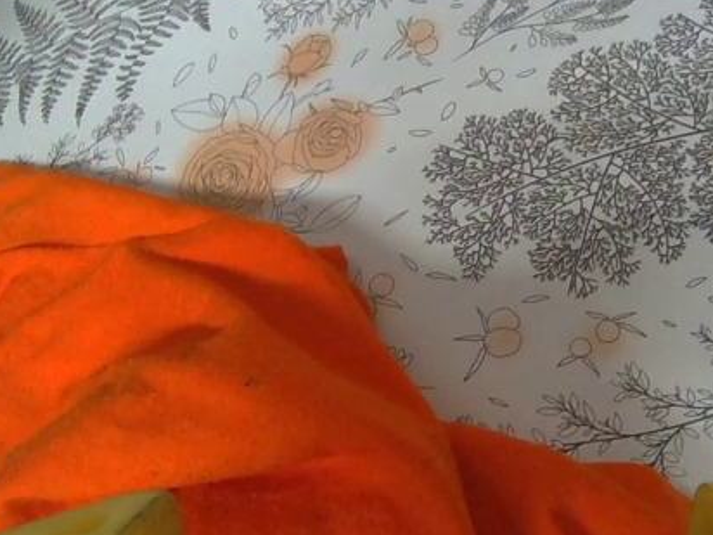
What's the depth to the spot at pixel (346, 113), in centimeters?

24.6

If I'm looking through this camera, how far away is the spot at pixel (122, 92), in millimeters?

292

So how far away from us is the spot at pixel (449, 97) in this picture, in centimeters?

23.3

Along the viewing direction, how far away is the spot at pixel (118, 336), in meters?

0.228

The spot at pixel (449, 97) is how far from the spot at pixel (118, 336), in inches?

5.4

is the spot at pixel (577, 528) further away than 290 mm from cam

no

